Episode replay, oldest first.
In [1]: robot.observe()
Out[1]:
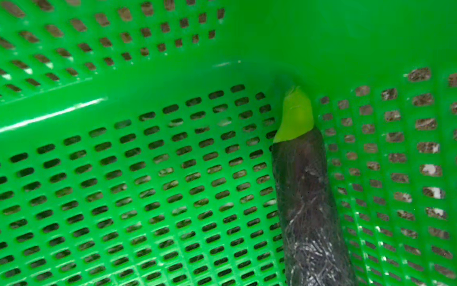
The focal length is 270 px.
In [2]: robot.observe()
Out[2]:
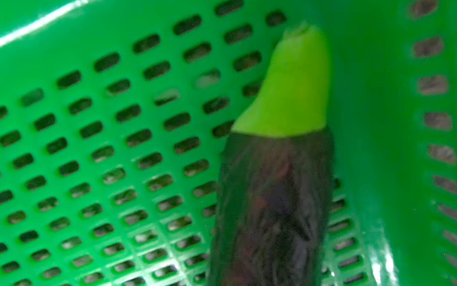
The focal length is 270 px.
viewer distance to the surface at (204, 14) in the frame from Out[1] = 119 mm.
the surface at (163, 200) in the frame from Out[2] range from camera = 88 mm.
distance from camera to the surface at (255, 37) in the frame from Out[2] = 77 mm.
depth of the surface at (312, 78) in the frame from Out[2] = 64 mm.
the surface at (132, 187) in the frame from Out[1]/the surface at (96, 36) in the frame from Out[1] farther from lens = The surface at (132, 187) in the frame from Out[1].
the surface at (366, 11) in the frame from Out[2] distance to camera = 73 mm.
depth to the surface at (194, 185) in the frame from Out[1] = 143 mm.
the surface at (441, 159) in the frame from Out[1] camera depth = 88 mm.
